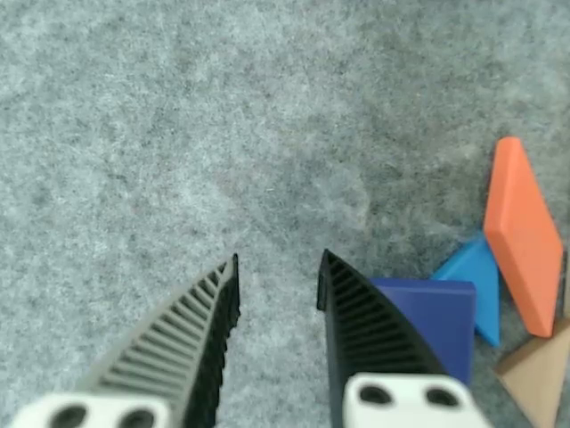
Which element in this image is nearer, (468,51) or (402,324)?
(402,324)

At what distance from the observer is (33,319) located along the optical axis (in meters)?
0.152

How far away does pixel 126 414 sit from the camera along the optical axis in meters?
0.067

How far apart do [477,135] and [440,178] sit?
22mm

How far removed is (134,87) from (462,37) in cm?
12.4

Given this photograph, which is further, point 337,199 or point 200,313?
point 337,199

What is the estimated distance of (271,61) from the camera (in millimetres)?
150

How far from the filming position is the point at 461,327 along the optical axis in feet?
0.420

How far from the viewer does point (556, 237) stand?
0.140 metres

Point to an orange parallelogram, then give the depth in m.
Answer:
(521,234), 0.131 m

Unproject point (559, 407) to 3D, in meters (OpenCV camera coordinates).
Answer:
(0.114, 0.079, 0.161)

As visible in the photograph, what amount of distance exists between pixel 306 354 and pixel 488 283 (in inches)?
2.77

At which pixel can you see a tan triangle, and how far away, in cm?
(534,384), 14.9 cm

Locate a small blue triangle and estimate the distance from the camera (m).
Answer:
(472,272), 0.142 m

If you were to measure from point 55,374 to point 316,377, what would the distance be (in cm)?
10.0

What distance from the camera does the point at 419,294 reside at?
5.06 inches

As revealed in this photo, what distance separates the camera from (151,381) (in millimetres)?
79

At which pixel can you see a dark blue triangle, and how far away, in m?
[441,316], 0.128 m

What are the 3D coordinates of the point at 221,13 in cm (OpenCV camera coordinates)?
(-2.0, -7.2, 14.9)

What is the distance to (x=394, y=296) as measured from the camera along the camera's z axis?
0.130 metres
